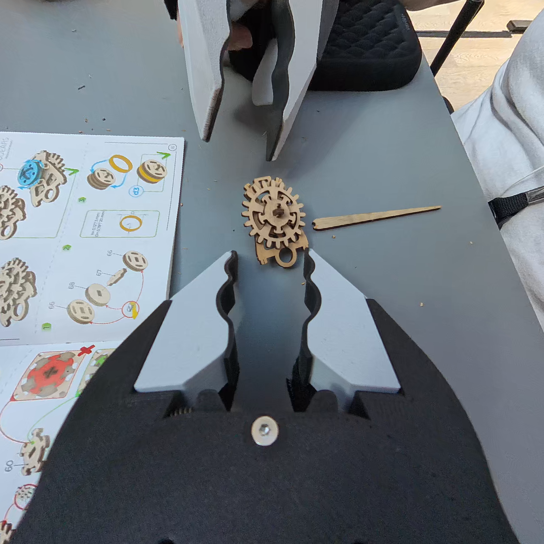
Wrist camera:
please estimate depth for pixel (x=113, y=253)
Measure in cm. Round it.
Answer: 15 centimetres
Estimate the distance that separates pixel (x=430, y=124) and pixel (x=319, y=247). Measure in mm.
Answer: 168 millimetres
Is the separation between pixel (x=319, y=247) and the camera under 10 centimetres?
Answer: no
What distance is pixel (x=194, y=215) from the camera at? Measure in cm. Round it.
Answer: 16 centimetres
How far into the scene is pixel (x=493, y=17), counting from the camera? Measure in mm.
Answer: 1571 millimetres
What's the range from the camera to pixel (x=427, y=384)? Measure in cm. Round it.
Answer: 6 centimetres
